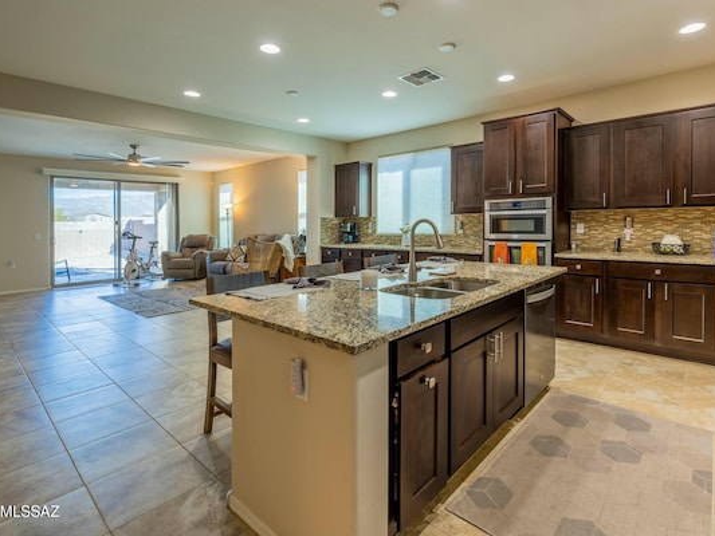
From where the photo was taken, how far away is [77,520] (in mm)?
1829

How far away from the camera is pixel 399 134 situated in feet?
21.1

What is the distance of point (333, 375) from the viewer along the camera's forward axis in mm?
1385

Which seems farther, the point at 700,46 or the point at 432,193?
the point at 432,193

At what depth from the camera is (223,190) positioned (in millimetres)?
11066

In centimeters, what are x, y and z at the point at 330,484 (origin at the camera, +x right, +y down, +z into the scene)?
(-9, 74, 141)

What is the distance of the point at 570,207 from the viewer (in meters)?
4.38

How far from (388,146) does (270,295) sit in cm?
501

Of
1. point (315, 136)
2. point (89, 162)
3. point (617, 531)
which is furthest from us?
point (89, 162)

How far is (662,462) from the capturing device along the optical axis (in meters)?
2.09

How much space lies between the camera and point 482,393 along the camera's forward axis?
2073mm

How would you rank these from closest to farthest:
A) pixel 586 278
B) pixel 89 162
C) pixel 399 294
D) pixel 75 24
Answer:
1. pixel 399 294
2. pixel 75 24
3. pixel 586 278
4. pixel 89 162

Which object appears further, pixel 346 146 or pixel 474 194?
pixel 346 146

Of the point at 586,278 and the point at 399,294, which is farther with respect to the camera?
the point at 586,278

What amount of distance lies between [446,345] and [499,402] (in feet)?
2.57

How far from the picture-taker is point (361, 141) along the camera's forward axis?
276 inches

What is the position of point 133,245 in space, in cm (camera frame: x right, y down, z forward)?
(-518, -52, 982)

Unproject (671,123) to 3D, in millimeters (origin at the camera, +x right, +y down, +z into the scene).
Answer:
(2993, -1375, 3759)

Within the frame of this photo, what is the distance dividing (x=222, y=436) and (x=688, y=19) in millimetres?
4303

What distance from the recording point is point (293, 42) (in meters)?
3.36

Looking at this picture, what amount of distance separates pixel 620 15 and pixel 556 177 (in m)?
1.66

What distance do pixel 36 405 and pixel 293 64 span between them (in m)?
3.41

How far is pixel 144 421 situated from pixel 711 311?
4.53m
